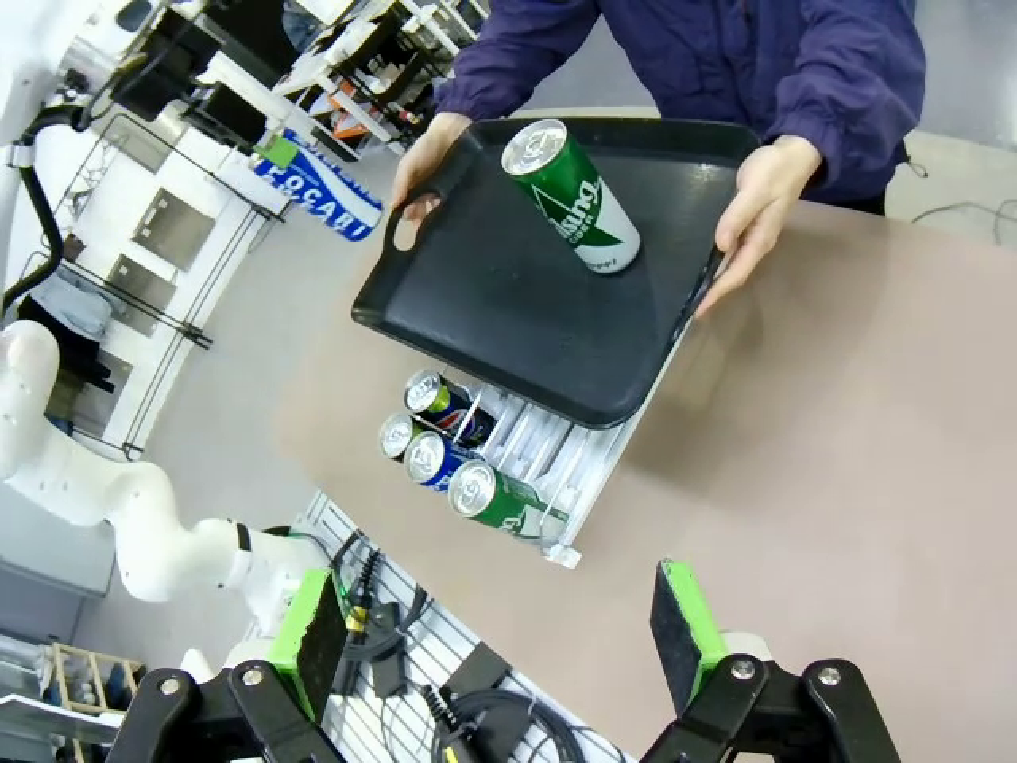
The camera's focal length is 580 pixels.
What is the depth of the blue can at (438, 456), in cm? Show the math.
Actual size ≈ 5.0 cm
Edges: (423, 484), (449, 438)
Apparent size = √((449 - 423)² + (484 - 438)²) = 53 px
Depth = focal length × actual size / apparent size = 580 × 5.0 / 53 = 54.7 cm
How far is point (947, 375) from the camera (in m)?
0.417
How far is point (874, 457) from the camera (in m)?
0.437
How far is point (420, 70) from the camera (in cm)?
277.1
